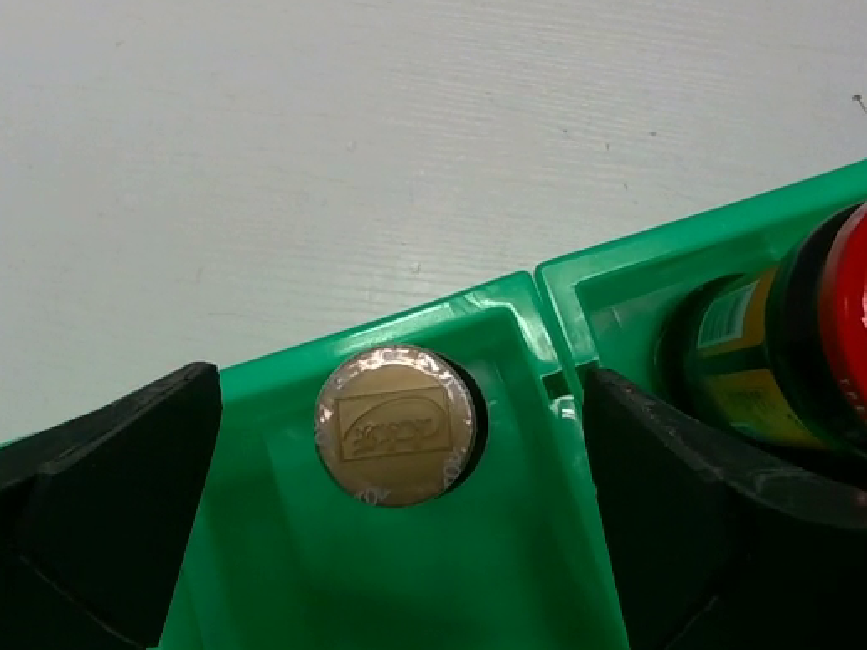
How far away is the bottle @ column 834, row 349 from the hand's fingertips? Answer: 9.1 cm
